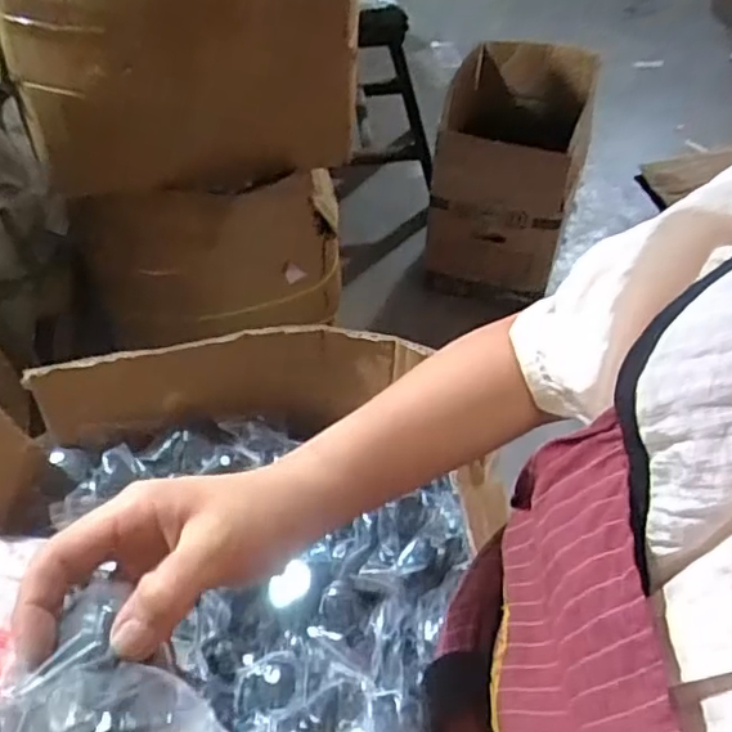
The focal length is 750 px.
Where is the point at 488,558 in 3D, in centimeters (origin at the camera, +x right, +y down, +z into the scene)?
(8.1, 12.8, 49.5)

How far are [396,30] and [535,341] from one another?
152.1 cm

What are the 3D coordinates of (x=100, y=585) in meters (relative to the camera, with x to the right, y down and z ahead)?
(-0.120, 0.099, 0.335)

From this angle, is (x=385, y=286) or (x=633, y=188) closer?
(x=385, y=286)

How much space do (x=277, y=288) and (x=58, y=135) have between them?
535 millimetres

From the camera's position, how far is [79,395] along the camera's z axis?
80.5 cm

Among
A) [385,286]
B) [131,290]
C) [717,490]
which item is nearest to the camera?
[717,490]

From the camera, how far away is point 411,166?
2.049 metres

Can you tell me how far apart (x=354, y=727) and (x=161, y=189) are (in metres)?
0.946

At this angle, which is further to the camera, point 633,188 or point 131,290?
point 633,188

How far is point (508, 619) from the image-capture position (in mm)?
397

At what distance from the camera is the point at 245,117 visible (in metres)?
1.167

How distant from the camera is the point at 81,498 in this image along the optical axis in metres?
0.798

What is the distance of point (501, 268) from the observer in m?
1.724

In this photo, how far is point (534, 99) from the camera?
1.694 metres

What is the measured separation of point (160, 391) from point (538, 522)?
1.871 ft

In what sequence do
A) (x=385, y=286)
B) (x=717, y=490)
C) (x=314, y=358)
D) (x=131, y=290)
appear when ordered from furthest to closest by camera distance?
(x=385, y=286) > (x=131, y=290) > (x=314, y=358) > (x=717, y=490)

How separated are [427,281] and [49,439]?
3.576 ft

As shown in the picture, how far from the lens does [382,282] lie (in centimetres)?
184.3

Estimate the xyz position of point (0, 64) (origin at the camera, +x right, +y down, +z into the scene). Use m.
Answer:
(-0.550, -0.453, 1.124)

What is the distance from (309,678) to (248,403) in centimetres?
30.7

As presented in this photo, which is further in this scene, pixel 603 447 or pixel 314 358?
pixel 314 358

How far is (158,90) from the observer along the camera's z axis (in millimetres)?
1104
